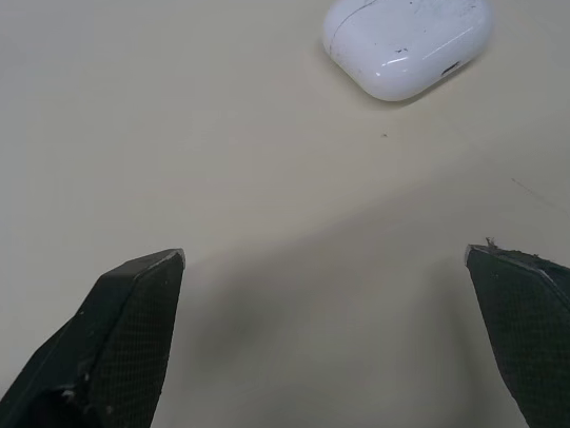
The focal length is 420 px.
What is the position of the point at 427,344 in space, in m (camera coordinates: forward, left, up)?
(0.098, -0.034, -0.032)

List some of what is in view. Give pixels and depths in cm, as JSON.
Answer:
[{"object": "case", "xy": [406, 34], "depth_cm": 12.1}]

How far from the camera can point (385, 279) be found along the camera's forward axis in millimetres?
109

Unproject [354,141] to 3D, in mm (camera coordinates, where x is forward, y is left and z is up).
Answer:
(130, -22, 22)

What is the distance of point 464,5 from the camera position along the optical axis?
12.3 centimetres

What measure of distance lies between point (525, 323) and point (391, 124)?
0.248ft

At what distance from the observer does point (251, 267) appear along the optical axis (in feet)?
0.38

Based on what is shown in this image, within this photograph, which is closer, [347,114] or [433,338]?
[433,338]

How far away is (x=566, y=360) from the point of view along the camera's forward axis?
0.205 feet

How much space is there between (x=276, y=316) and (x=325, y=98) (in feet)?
0.24

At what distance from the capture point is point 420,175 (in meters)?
0.12

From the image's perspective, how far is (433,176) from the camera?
0.12 metres

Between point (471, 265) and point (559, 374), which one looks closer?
point (559, 374)

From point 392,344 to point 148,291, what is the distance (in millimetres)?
59

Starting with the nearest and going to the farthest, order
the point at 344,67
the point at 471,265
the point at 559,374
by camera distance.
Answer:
the point at 559,374 < the point at 471,265 < the point at 344,67

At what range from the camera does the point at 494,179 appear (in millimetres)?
120

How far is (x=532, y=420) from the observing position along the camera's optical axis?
71mm
